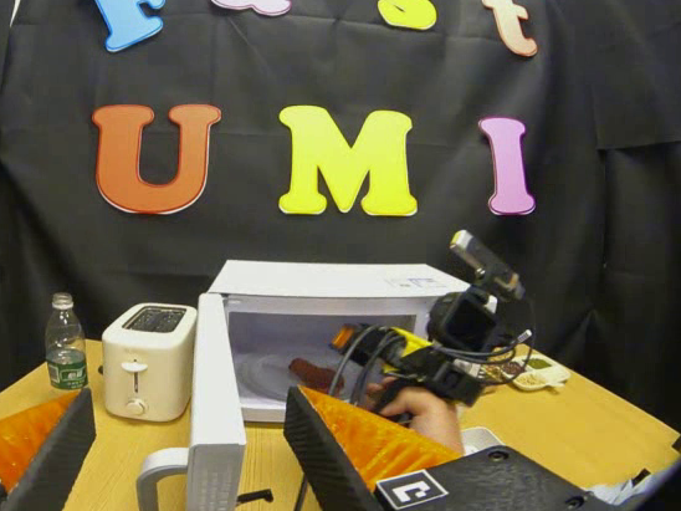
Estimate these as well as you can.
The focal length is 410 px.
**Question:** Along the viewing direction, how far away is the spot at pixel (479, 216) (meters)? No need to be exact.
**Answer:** 0.97 meters

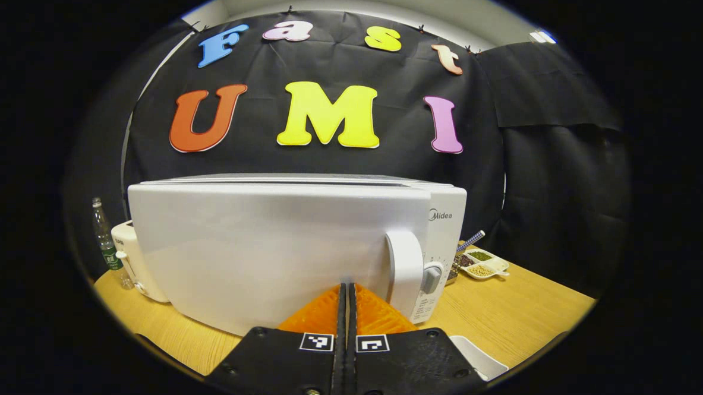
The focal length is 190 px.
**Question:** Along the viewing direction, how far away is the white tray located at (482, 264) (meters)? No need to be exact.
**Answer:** 0.36 meters

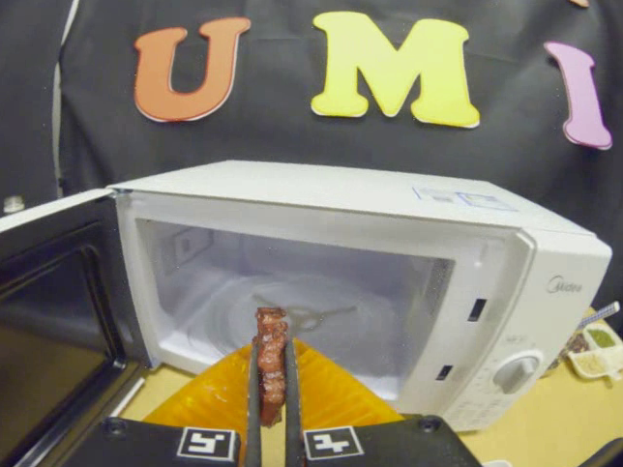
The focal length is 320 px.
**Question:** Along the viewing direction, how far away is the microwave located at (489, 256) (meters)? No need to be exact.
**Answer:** 0.20 meters

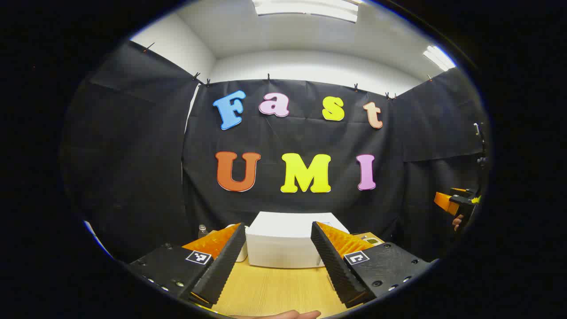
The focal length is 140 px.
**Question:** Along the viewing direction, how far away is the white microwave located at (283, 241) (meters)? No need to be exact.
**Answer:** 0.43 meters

